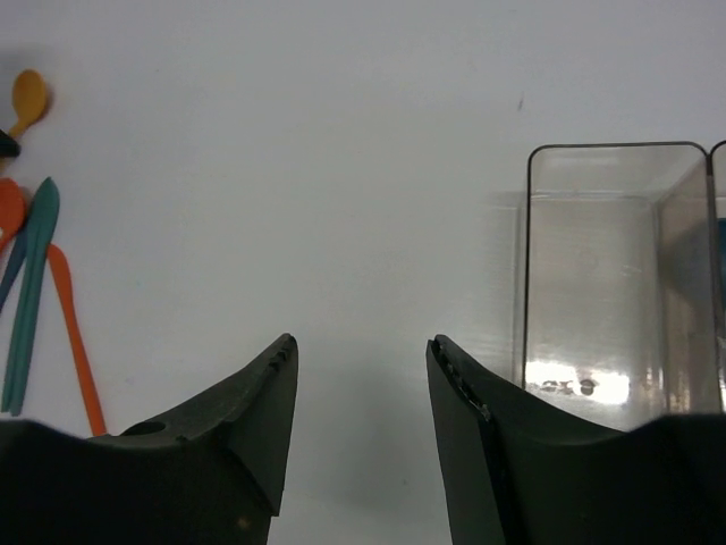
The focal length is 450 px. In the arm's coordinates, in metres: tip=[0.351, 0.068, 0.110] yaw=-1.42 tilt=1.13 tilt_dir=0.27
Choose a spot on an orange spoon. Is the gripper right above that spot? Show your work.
Orange spoon: pixel (59, 263)
Where the gripper would land: (414, 370)
Offset right in the image ≈ -0.273 m
Offset up in the image ≈ 0.085 m
Image right, in the arm's axes = (cos(yaw), sin(yaw)) = (cos(-1.42), sin(-1.42)) = (0.150, -0.989)
Image up, in the arm's axes = (-sin(yaw), cos(yaw)) = (0.989, 0.150)
Move = offset right · image right + offset up · image up = -0.273 · (0.150, -0.989) + 0.085 · (0.989, 0.150) = (0.043, 0.283) m
New position = tip + move = (0.351, 0.068) + (0.043, 0.283) = (0.394, 0.351) m
Distance to move = √(0.043² + 0.283²) = 0.286 m
Lined up (within 0.02 m)? 0.286 ≥ 0.02, so no
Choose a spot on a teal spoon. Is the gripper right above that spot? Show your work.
Teal spoon: pixel (47, 203)
Where the gripper would land: (414, 370)
Offset right in the image ≈ -0.294 m
Offset up in the image ≈ 0.138 m
Image right, in the arm's axes = (cos(yaw), sin(yaw)) = (cos(-1.42), sin(-1.42)) = (0.150, -0.989)
Image up, in the arm's axes = (-sin(yaw), cos(yaw)) = (0.989, 0.150)
Move = offset right · image right + offset up · image up = -0.294 · (0.150, -0.989) + 0.138 · (0.989, 0.150) = (0.092, 0.311) m
New position = tip + move = (0.351, 0.068) + (0.092, 0.311) = (0.443, 0.379) m
Distance to move = √(0.092² + 0.311²) = 0.324 m
Lined up (within 0.02 m)? 0.324 ≥ 0.02, so no
